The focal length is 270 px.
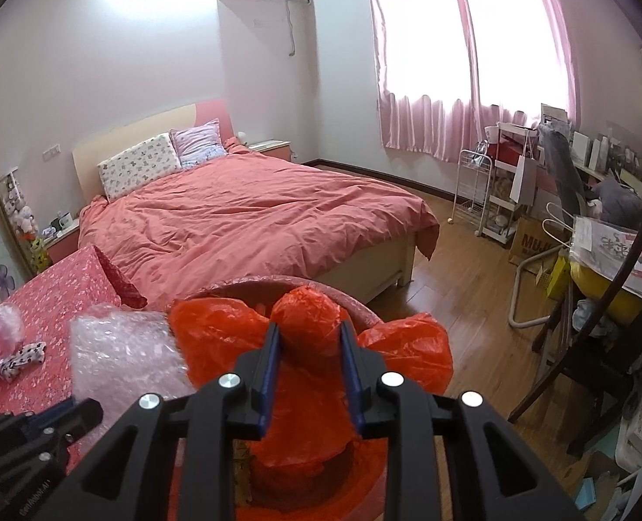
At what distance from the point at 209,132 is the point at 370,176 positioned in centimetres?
164.1

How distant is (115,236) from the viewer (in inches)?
40.76

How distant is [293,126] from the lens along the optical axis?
2.73m

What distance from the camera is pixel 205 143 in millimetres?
1977

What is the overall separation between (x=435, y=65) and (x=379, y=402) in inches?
92.78

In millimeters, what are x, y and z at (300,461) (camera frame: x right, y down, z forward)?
(-8, 91, 96)

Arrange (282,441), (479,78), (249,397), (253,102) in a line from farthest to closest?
(253,102) > (479,78) > (282,441) > (249,397)

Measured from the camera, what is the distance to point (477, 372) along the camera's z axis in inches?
33.21

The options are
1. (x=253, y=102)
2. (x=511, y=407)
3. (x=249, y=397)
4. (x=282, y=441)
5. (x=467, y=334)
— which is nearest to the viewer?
(x=249, y=397)

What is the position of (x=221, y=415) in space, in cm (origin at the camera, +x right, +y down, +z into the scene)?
(-2.6, 4.1, 5.8)

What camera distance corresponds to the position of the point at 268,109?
2.46 meters

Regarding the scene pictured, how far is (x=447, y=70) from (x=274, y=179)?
161.7 centimetres

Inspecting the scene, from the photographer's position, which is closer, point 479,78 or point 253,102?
point 479,78

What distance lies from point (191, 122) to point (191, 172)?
594 mm

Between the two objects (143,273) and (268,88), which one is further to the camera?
(268,88)

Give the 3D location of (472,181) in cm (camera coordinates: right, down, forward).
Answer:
(120.0, -62.6, 181.6)

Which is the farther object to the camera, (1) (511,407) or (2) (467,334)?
(2) (467,334)

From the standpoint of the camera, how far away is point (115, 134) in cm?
152.3

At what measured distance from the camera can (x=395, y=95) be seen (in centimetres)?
196.9

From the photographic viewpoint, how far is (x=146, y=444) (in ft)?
0.14

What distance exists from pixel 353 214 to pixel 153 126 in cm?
197.1

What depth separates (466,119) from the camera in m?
1.58

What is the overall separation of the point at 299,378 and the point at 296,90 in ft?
10.28
